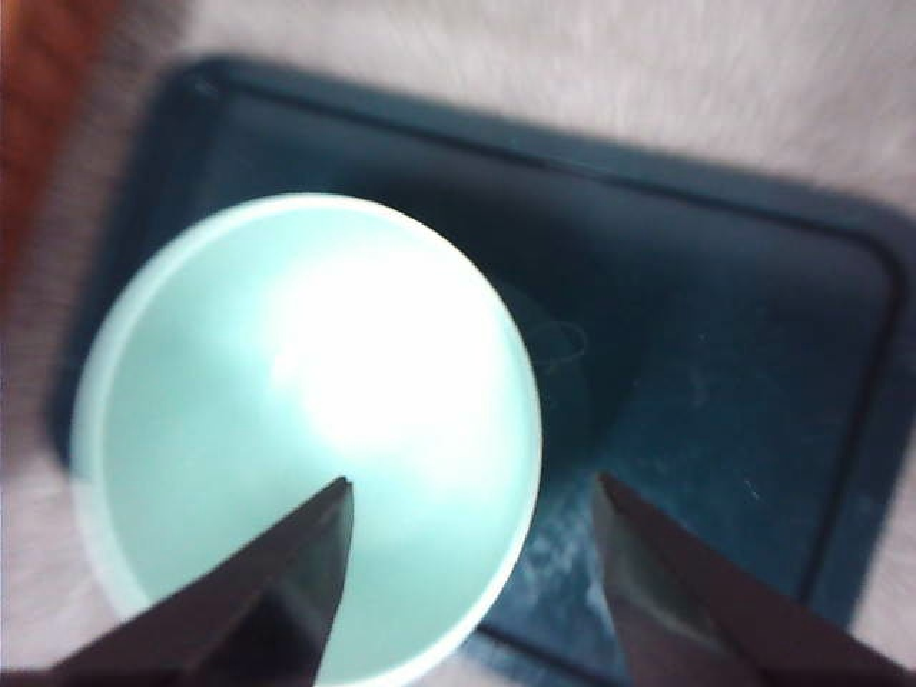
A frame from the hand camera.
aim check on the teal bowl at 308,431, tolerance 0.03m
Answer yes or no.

No

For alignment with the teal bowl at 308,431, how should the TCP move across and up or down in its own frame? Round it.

Left 5cm, down 3cm

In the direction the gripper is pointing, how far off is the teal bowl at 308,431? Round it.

8cm

